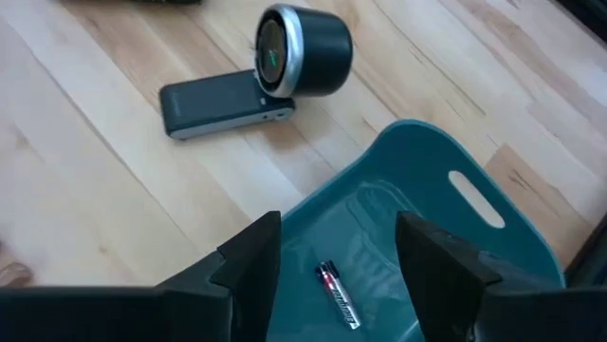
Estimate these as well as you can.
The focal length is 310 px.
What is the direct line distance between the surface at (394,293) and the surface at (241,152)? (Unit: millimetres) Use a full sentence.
The vector from the surface at (394,293) to the surface at (241,152) has a length of 161 mm.
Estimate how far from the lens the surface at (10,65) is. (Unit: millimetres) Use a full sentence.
By my estimate, the surface at (10,65) is 248 mm from the camera.
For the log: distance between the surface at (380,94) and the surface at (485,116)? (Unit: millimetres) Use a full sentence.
The distance of the surface at (380,94) from the surface at (485,116) is about 101 mm.
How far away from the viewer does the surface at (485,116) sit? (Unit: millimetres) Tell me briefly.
The depth of the surface at (485,116) is 284 mm.
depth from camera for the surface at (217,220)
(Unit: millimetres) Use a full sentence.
Seen from the camera, the surface at (217,220) lies at a depth of 235 mm.
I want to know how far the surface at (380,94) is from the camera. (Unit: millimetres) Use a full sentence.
The range from the camera to the surface at (380,94) is 278 mm.
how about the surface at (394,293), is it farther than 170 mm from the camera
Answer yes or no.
Yes
